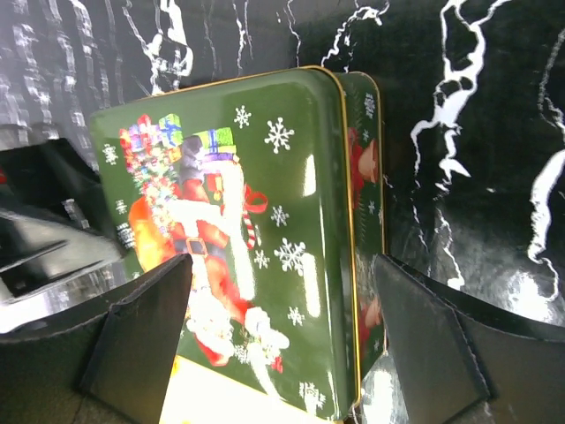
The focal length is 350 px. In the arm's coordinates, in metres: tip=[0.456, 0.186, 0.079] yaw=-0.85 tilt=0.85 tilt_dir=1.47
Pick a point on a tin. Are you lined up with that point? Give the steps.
Tin: pixel (248, 174)
Spot straight below the gripper: (289, 257)
Offset right in the picture ≈ -0.020 m
Offset up in the picture ≈ 0.035 m
Picture right, in the arm's axes = (cos(yaw), sin(yaw)) = (cos(-0.85), sin(-0.85)) = (0.660, -0.751)
Picture up, in the arm's axes = (-sin(yaw), cos(yaw)) = (0.751, 0.660)
Move = offset right * picture right + offset up * picture up = -0.020 * (0.660, -0.751) + 0.035 * (0.751, 0.660) = (0.013, 0.038) m
Goal = tip + move = (0.456, 0.186) + (0.013, 0.038) = (0.469, 0.224) m
Length of the move = sqrt(0.013^2 + 0.038^2) = 0.040 m
Lined up (within 0.02 m)? 0.040 >= 0.02, so no
